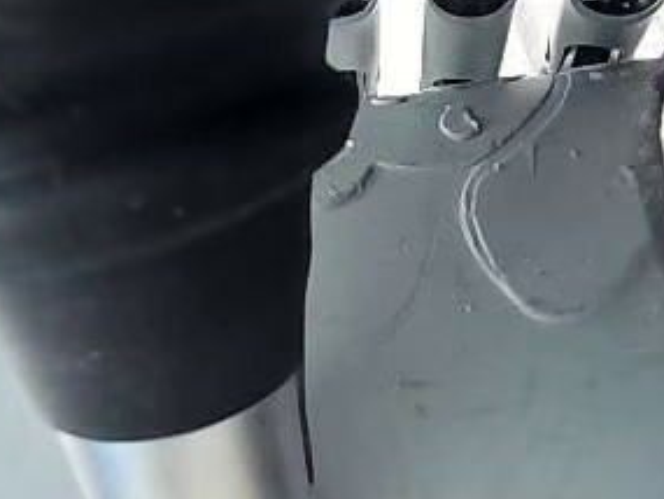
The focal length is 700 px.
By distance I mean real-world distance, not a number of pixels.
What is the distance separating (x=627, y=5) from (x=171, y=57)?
4.28 inches

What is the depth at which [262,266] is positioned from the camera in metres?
0.064

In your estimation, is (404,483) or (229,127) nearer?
(229,127)

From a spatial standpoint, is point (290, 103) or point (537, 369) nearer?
point (290, 103)

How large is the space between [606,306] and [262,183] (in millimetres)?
47

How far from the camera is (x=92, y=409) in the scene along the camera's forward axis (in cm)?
6.2

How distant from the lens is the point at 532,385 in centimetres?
8.4

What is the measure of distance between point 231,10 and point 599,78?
0.202ft

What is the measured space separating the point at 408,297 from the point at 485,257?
0.034 ft

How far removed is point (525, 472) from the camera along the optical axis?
0.084 meters

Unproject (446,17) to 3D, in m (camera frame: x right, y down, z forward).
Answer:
(0.023, -0.046, 0.152)

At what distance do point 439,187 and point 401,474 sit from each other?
0.120 ft

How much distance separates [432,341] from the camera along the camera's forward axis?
0.279ft

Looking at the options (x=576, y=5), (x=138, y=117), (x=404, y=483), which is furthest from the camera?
(x=576, y=5)

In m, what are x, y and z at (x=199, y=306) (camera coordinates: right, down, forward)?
(-0.012, 0.005, 0.061)

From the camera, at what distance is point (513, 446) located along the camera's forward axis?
8.4 cm

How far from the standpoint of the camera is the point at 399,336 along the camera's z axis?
85mm

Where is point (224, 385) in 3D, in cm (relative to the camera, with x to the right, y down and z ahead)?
(-1.0, 1.3, 6.5)

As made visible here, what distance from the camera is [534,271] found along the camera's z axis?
0.087 m

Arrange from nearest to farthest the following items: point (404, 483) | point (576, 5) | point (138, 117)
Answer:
point (138, 117) < point (404, 483) < point (576, 5)

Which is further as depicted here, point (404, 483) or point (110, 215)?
point (404, 483)

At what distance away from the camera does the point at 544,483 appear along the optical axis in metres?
0.084
